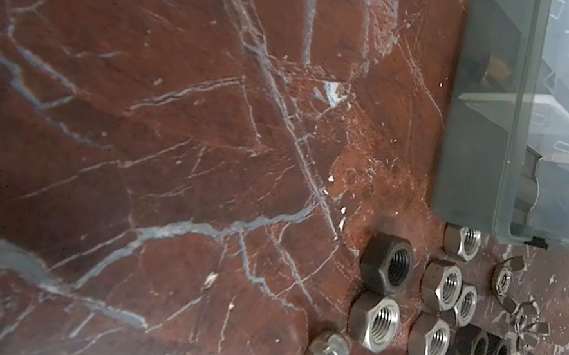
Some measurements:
> Compute the depth of the spot at pixel [389, 217] in camera coordinates.
[a] 12.2 cm
[b] 20.8 cm
[c] 35.7 cm
[b]
> Which is the closer of the two, the spot at pixel [514, 164] or the spot at pixel [477, 1]?
[a] the spot at pixel [477, 1]
[b] the spot at pixel [514, 164]
[b]
> i need the depth for the spot at pixel [359, 346]
[a] 20.8 cm
[b] 29.7 cm
[c] 14.6 cm
[a]
> Work out how far the spot at pixel [82, 320] is from the camera's viewpoint.
[a] 24.6 cm
[b] 13.6 cm
[b]
> Depth to the spot at pixel [233, 206], please.
[a] 3.3 cm
[b] 34.4 cm
[c] 15.8 cm
[d] 7.3 cm
[c]
> More than 20 cm between the camera and the spot at pixel [1, 312]?
[a] Yes
[b] No
[b]
> Report the point-to-point distance between the spot at pixel [359, 346] and the spot at pixel [233, 206].
[a] 9.9 cm
[b] 4.1 cm
[c] 6.4 cm
[a]
